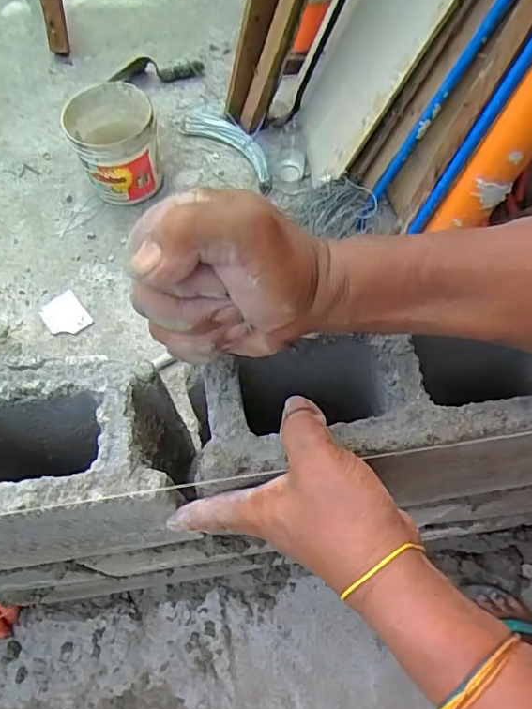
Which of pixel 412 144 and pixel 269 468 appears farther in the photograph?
pixel 412 144

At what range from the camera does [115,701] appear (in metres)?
0.848

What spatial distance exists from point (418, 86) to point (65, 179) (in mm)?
876

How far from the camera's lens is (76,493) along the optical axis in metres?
0.303

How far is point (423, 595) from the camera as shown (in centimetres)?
24.1

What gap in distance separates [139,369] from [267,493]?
0.115m

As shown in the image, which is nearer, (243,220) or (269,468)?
(243,220)

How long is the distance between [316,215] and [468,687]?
1.131 metres

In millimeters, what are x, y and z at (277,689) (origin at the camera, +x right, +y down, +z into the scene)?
(19, 557, 855)

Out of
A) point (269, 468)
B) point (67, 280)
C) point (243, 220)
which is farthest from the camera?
point (67, 280)

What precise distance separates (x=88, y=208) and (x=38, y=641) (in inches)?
37.93

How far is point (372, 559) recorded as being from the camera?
9.88 inches

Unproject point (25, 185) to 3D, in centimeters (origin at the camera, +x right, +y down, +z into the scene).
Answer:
(-61.7, -43.4, 136.7)

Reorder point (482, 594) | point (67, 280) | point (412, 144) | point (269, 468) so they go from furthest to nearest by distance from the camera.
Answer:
point (67, 280) > point (412, 144) > point (482, 594) > point (269, 468)

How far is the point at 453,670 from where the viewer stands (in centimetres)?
22.2

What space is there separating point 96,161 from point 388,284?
3.599ft

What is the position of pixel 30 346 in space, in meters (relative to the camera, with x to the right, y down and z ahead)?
(-0.513, -0.017, 1.144)

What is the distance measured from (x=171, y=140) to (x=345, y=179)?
0.519 metres

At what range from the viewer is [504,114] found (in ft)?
2.771

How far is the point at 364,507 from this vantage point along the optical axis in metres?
0.264

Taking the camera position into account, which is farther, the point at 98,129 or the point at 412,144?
the point at 98,129

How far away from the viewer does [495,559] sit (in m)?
0.918

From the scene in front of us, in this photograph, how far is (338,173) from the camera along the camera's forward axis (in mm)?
1237
